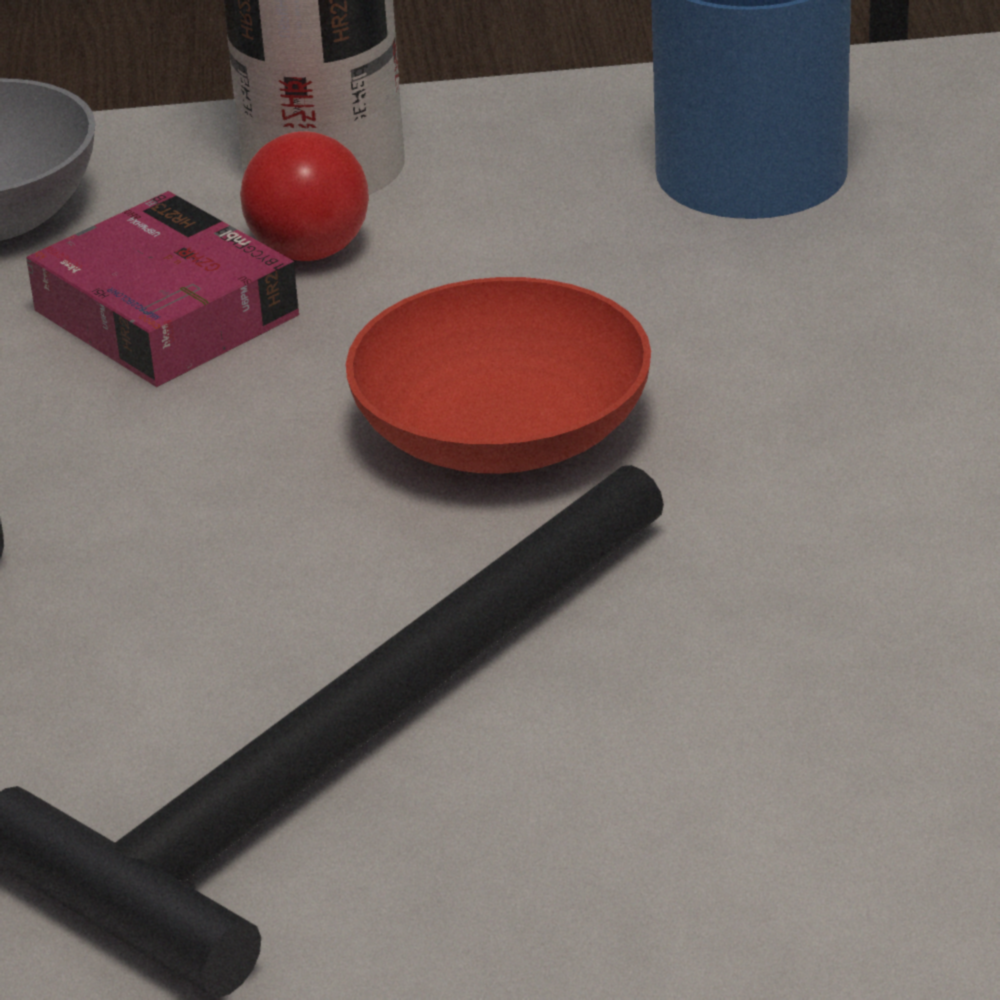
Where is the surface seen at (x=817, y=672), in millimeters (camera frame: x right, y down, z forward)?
(115, 63, 1123)

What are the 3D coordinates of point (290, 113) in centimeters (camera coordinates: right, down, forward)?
(-9.4, -17.4, 138.9)

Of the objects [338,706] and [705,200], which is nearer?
[338,706]

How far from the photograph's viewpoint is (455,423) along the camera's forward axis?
1258 millimetres

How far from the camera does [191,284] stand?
1309 millimetres

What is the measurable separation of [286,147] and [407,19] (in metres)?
1.75

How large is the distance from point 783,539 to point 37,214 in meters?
0.40

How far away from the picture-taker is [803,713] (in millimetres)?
1104

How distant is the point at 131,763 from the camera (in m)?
1.10

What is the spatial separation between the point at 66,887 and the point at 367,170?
487mm

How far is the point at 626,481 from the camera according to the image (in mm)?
1182

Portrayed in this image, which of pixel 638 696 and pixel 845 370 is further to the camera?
pixel 845 370

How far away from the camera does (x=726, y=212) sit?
4.550ft

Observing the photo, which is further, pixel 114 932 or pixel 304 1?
pixel 304 1

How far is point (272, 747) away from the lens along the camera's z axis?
41.90 inches

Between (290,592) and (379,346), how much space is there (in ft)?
0.45

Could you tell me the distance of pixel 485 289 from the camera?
1291 mm
